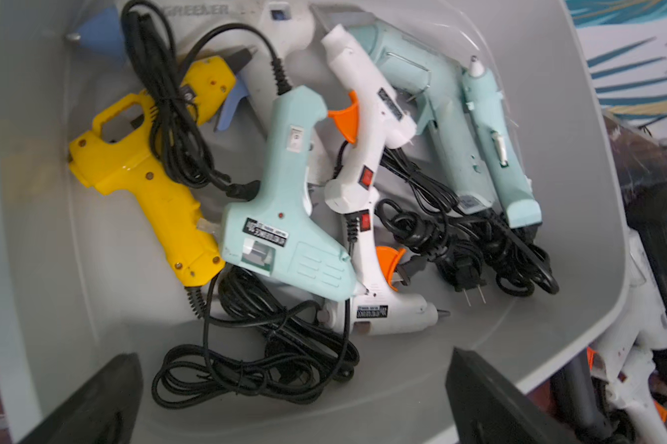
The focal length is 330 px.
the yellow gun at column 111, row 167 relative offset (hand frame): 10.4cm to the left, 0.7cm up, 10.9cm forward
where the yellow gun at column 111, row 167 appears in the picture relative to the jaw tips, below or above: above
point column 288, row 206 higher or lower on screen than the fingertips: higher
